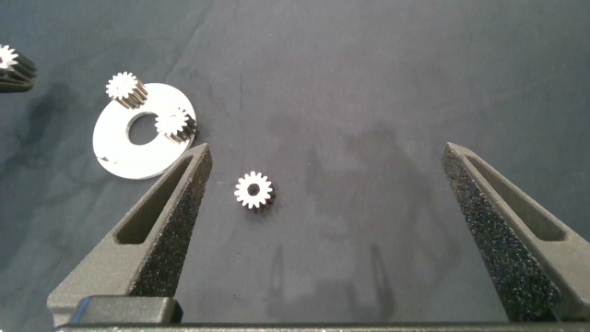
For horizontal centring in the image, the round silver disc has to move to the right.
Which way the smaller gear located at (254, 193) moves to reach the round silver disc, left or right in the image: left.
